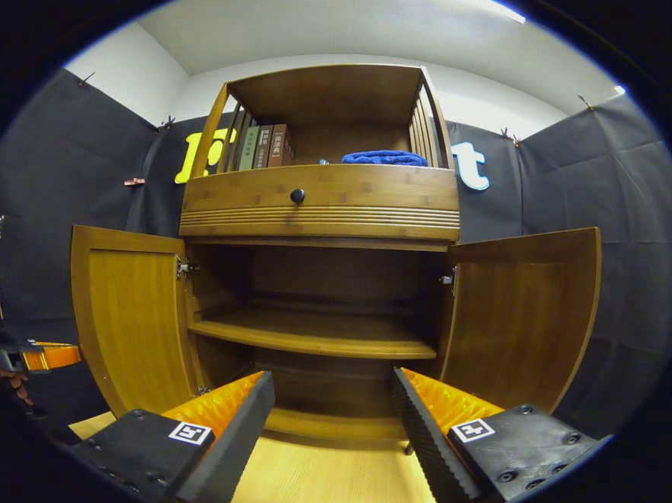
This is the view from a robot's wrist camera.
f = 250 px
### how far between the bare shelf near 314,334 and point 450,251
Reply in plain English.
The estimated distance from point 450,251 to the bare shelf near 314,334 is 33.6 cm.

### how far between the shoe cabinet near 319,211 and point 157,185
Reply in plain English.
The estimated distance from point 157,185 to the shoe cabinet near 319,211 is 89.6 cm.

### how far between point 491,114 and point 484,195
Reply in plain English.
The estimated distance from point 484,195 to point 491,114 is 67.8 cm.

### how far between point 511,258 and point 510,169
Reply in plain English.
The estimated distance from point 510,169 to point 511,258 is 109.2 cm.

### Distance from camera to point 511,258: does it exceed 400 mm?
No.

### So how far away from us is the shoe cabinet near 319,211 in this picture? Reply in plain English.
Looking through the camera, the shoe cabinet near 319,211 is about 40.4 cm away.

